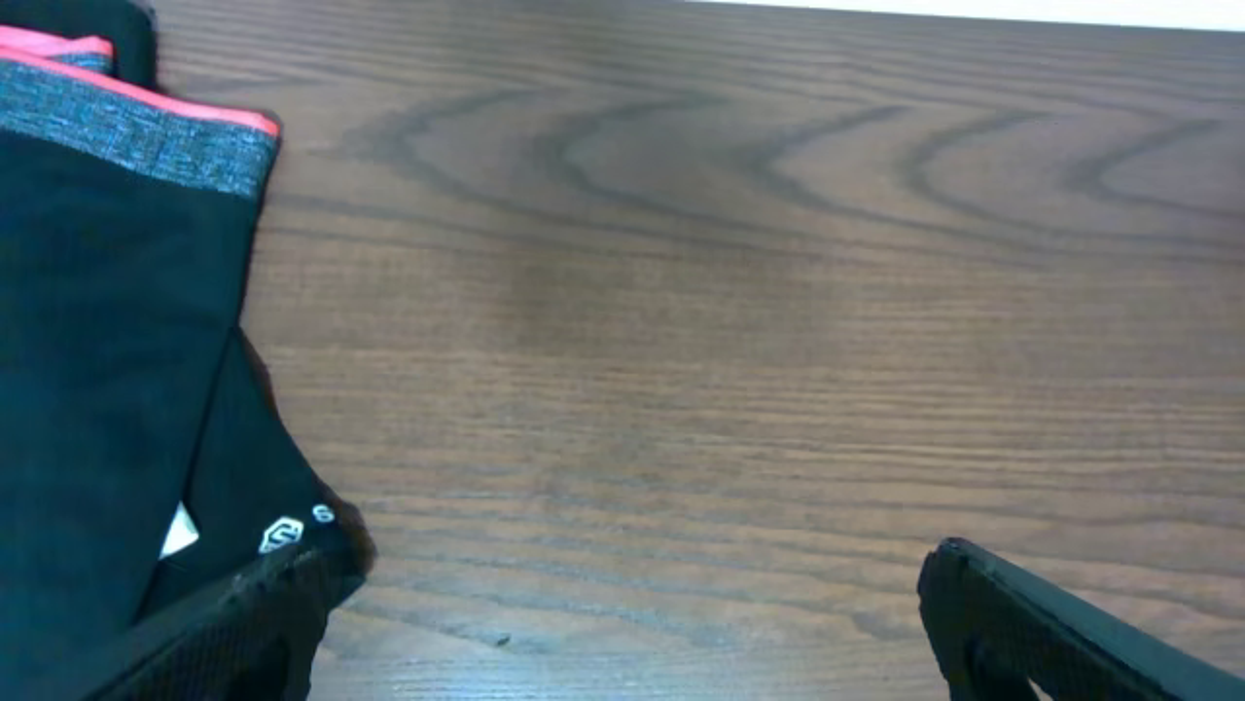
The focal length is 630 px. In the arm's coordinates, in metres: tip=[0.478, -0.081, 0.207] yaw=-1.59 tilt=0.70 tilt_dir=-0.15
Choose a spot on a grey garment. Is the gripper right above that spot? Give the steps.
Grey garment: pixel (205, 154)
Where the gripper would land: (576, 527)
Gap right in the picture ≈ -0.188 m
Gap up in the picture ≈ 0.176 m
Picture right, in the arm's axes = (cos(yaw), sin(yaw)) = (cos(-1.59), sin(-1.59)) = (-0.019, -1.000)
Picture up, in the arm's axes = (-sin(yaw), cos(yaw)) = (1.000, -0.019)
Move = gap right × picture right + gap up × picture up = -0.188 × (-0.019, -1.000) + 0.176 × (1.000, -0.019) = (0.180, 0.185) m
New position = tip + move = (0.478, -0.081) + (0.180, 0.185) = (0.658, 0.104) m
Distance to move = √(0.180² + 0.185²) = 0.258 m
Lined up (within 0.02 m)? 0.258 ≥ 0.02, so no
